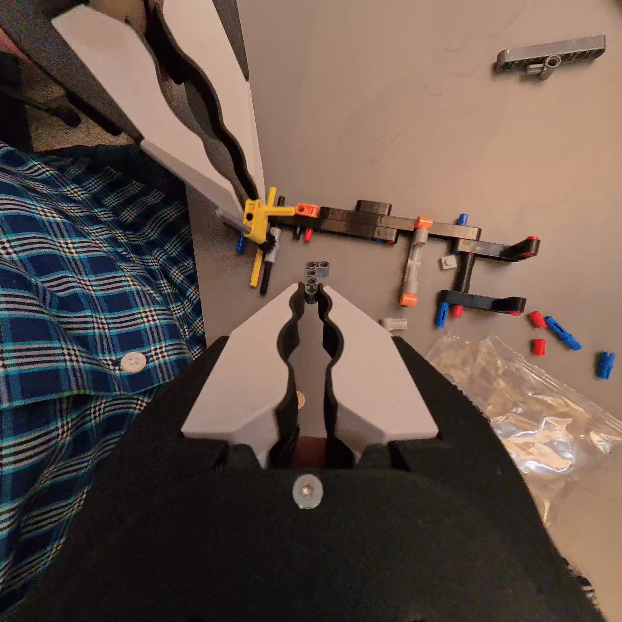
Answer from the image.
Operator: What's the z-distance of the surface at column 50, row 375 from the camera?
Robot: 0.098 m.
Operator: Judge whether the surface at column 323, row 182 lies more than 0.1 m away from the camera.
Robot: Yes.
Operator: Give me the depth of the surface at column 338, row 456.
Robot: 0.178 m.
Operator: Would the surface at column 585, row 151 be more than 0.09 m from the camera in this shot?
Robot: Yes.
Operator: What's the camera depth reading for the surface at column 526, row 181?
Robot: 0.162 m.
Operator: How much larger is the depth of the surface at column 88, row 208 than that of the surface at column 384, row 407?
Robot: 0.113 m.
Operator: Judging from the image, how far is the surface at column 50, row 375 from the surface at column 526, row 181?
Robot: 0.262 m.
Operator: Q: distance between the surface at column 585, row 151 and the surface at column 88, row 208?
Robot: 0.322 m.
